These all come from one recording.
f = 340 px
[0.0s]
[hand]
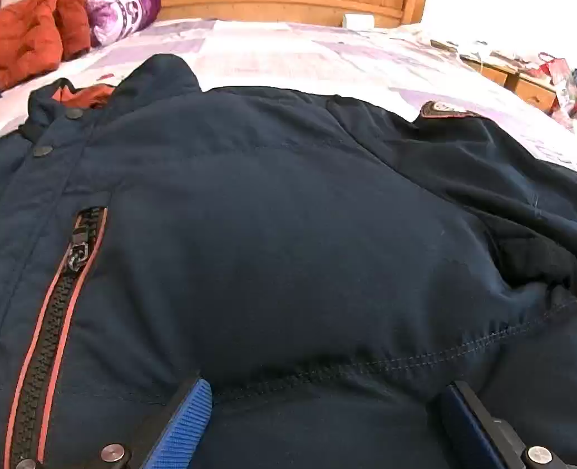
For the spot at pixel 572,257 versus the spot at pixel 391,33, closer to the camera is the spot at pixel 572,257.
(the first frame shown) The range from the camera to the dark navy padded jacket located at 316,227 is 14 centimetres.
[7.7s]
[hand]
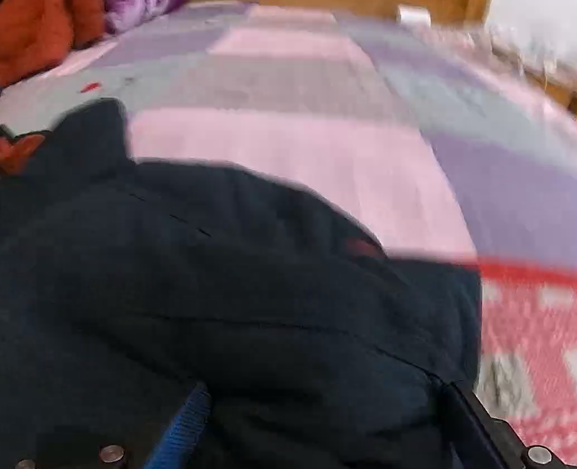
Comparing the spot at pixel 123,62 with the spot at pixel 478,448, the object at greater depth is the spot at pixel 123,62.
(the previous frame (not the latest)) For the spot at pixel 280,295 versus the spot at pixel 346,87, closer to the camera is the spot at pixel 280,295.
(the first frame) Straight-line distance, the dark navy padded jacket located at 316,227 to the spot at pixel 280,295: 4 centimetres.
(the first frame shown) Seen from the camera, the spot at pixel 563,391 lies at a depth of 9 centimetres.
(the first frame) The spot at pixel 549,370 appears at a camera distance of 9 centimetres.
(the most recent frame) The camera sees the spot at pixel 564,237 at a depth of 25 centimetres.
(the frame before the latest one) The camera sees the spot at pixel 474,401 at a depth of 8 centimetres.
